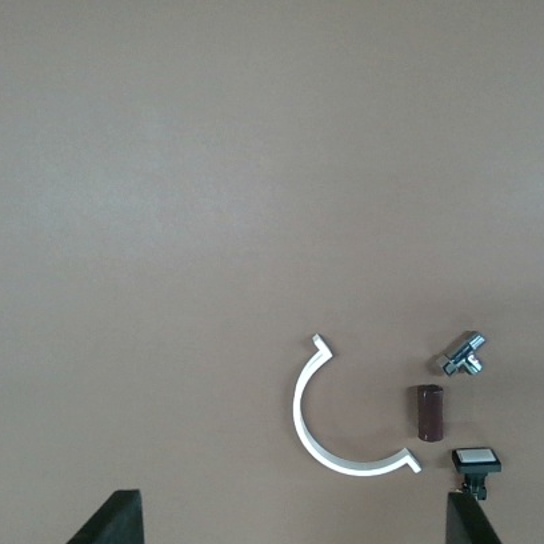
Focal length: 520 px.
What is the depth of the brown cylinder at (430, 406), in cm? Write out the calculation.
Real span ≈ 6.5 cm
Endpoints: (430, 384), (430, 440)
Span in pixels = 440 - 384 = 56 px
Distance = focal length · real span / span in pixels = 520 · 6.5 / 56 = 60.4 cm
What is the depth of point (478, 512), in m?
0.139
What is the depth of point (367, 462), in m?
0.624
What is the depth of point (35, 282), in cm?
58.8
